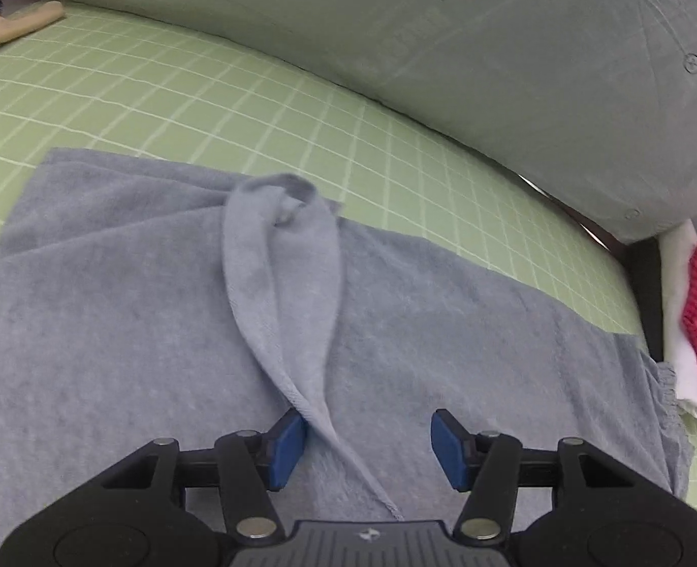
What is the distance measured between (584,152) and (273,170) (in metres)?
0.429

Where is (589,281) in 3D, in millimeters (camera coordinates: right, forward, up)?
(312, 425, 10)

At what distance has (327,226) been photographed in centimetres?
21.7

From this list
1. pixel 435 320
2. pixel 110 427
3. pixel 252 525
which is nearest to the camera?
pixel 252 525

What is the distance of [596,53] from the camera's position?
0.310 meters

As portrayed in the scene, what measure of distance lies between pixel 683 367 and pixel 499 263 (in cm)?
38.0

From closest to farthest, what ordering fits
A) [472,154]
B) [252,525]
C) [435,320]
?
1. [252,525]
2. [435,320]
3. [472,154]

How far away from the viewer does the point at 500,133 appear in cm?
44.3

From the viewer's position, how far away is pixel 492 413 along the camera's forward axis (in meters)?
0.200

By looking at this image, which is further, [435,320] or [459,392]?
[435,320]

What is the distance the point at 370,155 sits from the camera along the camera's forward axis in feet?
1.111

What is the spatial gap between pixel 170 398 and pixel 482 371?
0.572ft

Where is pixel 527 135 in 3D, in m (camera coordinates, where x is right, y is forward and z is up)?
(0.231, 0.437, 0.203)

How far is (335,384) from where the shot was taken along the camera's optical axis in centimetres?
17.8

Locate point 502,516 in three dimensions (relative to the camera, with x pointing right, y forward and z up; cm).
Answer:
(2.9, 5.7, -4.3)

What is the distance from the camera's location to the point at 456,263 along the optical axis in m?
0.264

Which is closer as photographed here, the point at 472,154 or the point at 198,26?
the point at 198,26

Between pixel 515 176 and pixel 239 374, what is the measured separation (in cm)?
50.4

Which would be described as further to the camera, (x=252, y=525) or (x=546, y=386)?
(x=546, y=386)

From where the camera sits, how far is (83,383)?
0.119 metres

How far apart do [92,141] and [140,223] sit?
0.115 m

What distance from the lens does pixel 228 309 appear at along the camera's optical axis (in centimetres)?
16.9

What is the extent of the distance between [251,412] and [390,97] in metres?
0.400
